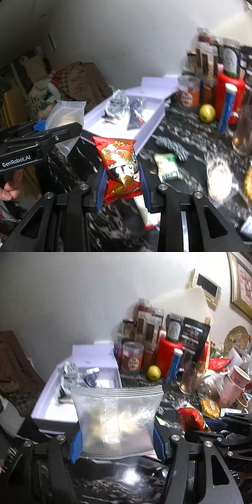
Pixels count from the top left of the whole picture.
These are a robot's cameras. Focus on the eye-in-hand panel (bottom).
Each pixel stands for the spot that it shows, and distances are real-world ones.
Determine the distance from pixel <140, 326> to pixel <100, 367>.
=> 10 in.
If I'm looking through this camera, how far away is pixel <120, 427>?
=> 4 in.
Estimate the distance that separates pixel <193, 431> and pixel <120, 427>.
=> 4 in.
How far off is pixel <75, 404> from whoever took this picture?
=> 4 in.
What is the depth value of pixel <100, 367>?
=> 16 in.
What depth does the camera see pixel <193, 431> at?
=> 5 in.
How far does the camera sit from pixel <122, 281>?
=> 18 in.
Is pixel <140, 326> farther from the camera than pixel <46, 378>, or is it the other way around?
=> Pixel <46, 378>.
